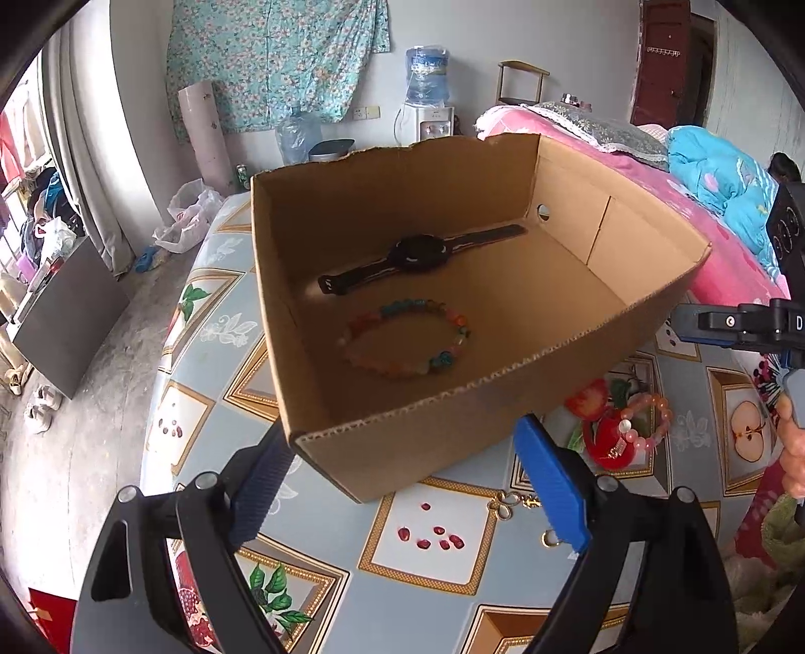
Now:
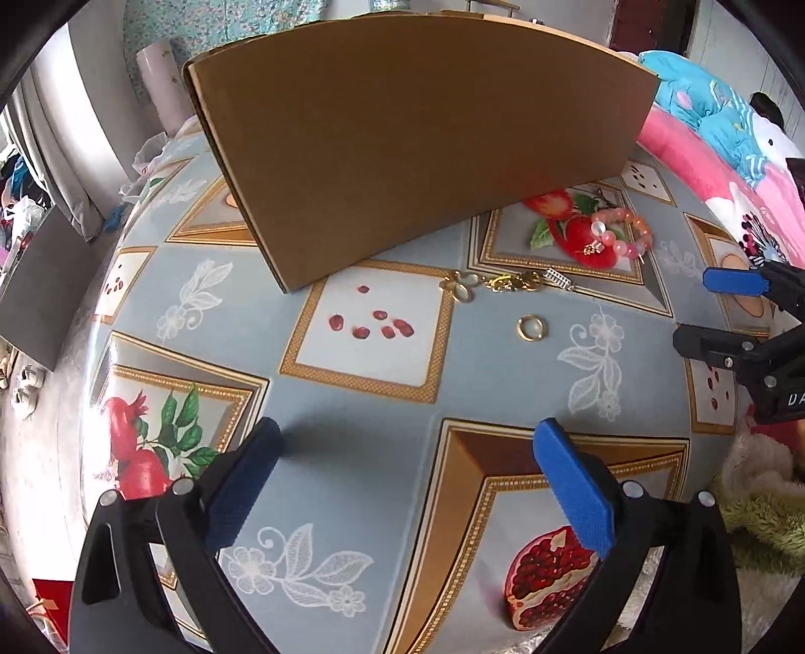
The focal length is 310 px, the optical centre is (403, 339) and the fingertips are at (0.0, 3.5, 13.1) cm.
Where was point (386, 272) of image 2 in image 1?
[444, 491]
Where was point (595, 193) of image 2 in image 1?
[630, 373]
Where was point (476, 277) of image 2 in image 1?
[516, 496]
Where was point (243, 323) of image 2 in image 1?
[319, 520]
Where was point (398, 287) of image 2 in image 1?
[454, 506]
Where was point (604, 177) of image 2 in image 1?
[639, 347]
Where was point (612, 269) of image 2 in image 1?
[629, 466]
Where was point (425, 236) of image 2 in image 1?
[477, 455]
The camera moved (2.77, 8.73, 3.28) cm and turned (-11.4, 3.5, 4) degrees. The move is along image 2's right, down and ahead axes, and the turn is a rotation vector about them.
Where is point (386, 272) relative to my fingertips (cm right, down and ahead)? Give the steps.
Same point in image 1: (444, 491)
Lens distortion: too large to triangulate
Estimated depth ~ 15.2 cm
Right of the camera = (x - centre x) * depth / focal length = (386 - 403) * 15.2 / 310 = -0.8 cm
Down from the camera = (y - centre y) * depth / focal length = (272 - 339) * 15.2 / 310 = -3.3 cm
From the fingertips = (right, down, depth) - fingertips = (-0.8, -3.3, 15.2) - (0.0, 3.5, 13.1) = (-0.8, -6.8, 2.1) cm
Between the fingers? no
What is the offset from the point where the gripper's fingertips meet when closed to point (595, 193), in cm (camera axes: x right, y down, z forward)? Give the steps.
Same point in image 1: (630, 373)
Lens distortion: too large to triangulate
Estimated depth ~ 19.0 cm
Right of the camera ~ 15.2 cm
Down from the camera ~ -11.5 cm
From the fingertips = (right, down, depth) - fingertips = (15.2, -11.5, 19.0) - (0.0, 3.5, 13.1) = (15.2, -15.0, 5.9) cm
Between the fingers? no
